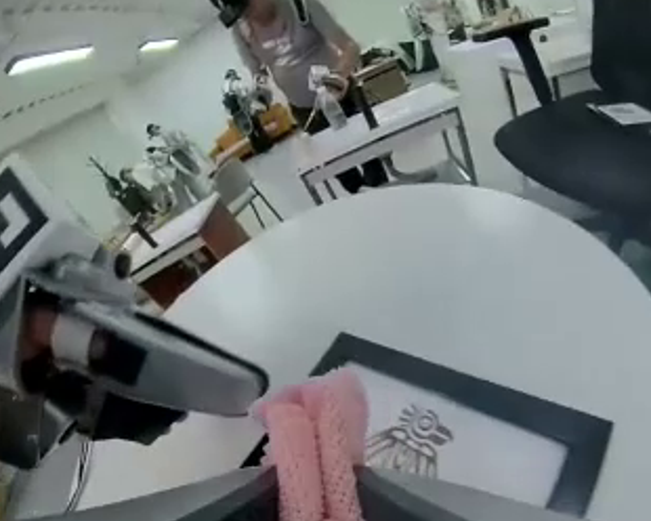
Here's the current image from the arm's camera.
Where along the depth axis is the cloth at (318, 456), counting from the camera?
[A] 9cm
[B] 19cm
A
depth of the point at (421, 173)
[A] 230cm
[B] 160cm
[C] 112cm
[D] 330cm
B
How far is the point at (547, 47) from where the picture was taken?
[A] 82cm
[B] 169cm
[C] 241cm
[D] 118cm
D
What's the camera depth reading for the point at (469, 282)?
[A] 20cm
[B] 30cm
A
